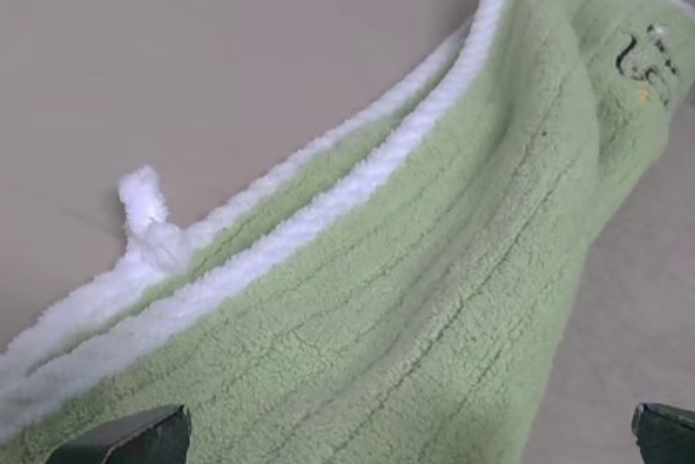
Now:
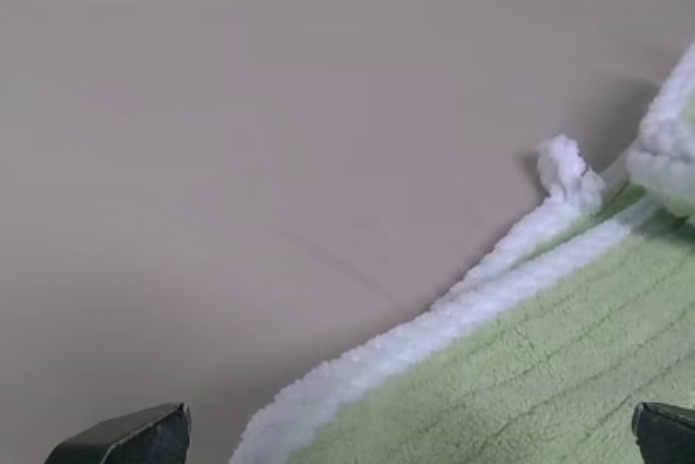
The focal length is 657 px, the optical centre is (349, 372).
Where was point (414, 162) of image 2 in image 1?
[202, 99]
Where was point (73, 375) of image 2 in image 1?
out of view
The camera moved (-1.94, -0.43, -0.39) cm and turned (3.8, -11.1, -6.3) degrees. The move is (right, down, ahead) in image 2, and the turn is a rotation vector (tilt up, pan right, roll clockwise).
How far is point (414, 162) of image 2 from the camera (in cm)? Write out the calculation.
Match in image 1: (202, 99)
Lens distortion: small
With the camera's turn undone = (202, 99) rotated by (-3.8, 11.1, 6.3) degrees = (360, 147)
Shift in x = 360 - 414 = -54 px
Pixels from centre = 360 - 349 = 11 px
Depth = (focal length * move right - pixels from centre * move ahead) / shift = (657 * (-1.94) - 11 * (-0.39)) / (-54) = (-1274.58 - (-4.29)) / (-54) = -1270.29 / (-54) = 23.5 cm
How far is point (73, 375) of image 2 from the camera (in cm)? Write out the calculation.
Match in image 1: out of view, so can't triangulate
Estimated depth: about 15.6 cm
